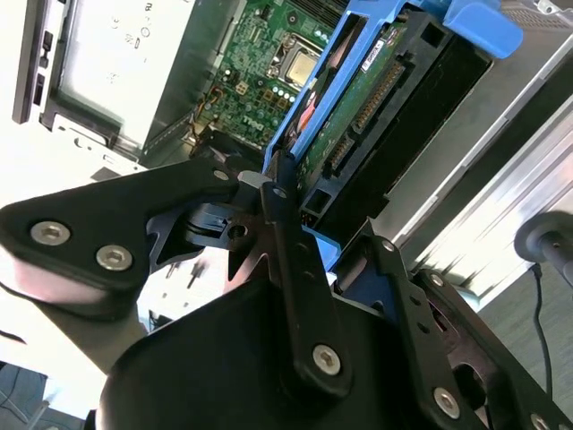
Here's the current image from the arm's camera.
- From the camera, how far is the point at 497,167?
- About 26.9 cm
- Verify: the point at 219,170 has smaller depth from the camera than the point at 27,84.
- Yep
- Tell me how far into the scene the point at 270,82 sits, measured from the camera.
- About 40.3 cm
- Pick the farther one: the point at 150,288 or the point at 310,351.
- The point at 150,288
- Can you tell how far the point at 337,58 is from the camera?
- About 16.9 cm
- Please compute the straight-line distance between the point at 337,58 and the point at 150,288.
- About 54.5 cm
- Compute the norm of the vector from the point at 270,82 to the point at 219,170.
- About 31.8 cm
